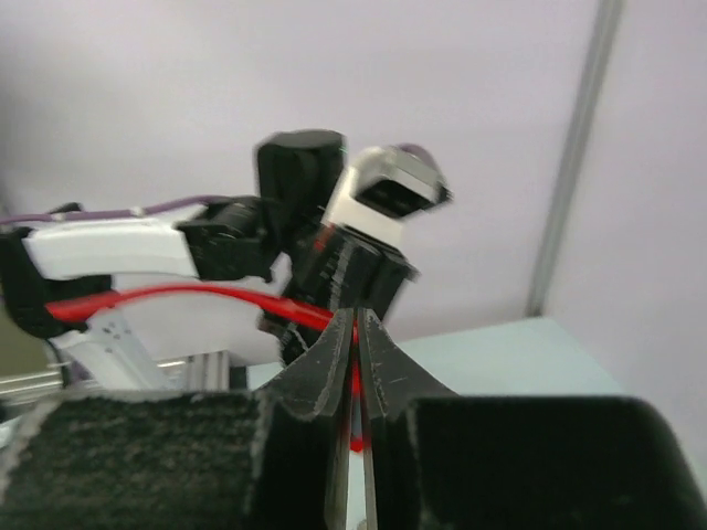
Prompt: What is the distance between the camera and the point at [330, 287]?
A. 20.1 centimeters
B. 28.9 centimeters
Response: B

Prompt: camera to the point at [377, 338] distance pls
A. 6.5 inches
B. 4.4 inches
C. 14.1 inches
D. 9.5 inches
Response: B

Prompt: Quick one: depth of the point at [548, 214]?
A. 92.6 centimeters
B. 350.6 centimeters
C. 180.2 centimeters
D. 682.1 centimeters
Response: A

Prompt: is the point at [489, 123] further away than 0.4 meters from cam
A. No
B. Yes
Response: B

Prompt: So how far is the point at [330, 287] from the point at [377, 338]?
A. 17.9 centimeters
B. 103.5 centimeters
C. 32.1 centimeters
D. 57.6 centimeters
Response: A

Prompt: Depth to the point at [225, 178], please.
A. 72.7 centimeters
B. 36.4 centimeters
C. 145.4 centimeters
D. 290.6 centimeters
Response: A

